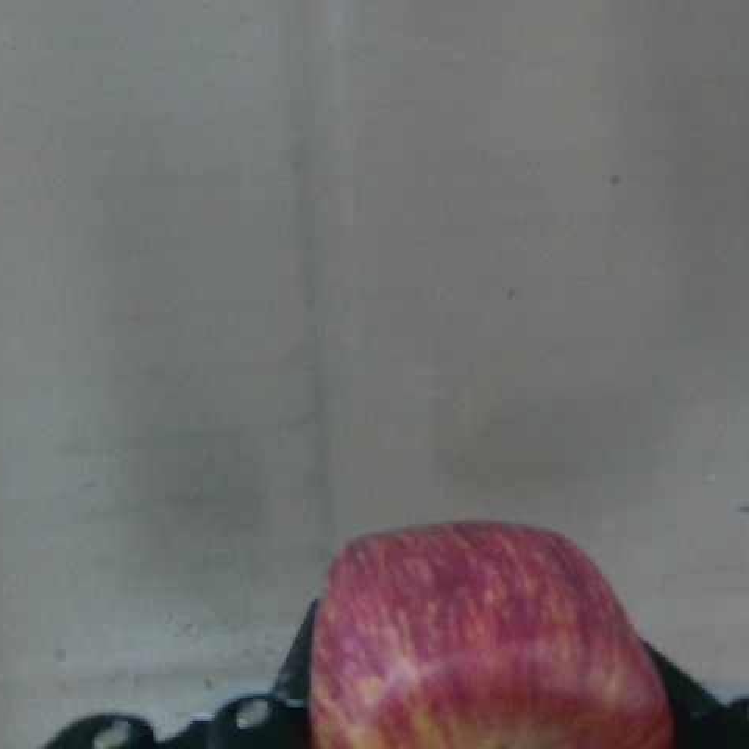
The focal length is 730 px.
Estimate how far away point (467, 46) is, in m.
0.219
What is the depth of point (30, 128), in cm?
21.7
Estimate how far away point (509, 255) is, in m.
0.222
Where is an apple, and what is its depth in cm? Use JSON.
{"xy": [467, 635], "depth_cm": 12.2}
